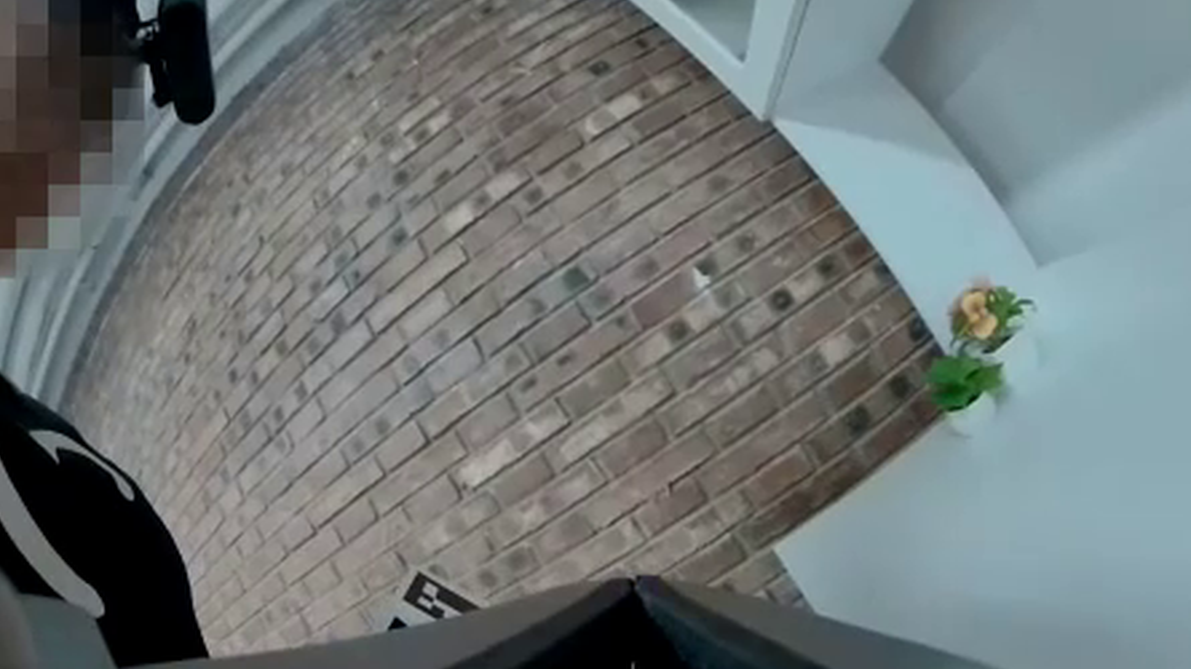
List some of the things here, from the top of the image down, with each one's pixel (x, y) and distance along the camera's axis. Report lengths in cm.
1. potted flower plant: [988, 319], 39.5 cm
2. potted flower plant: [964, 386], 39.0 cm

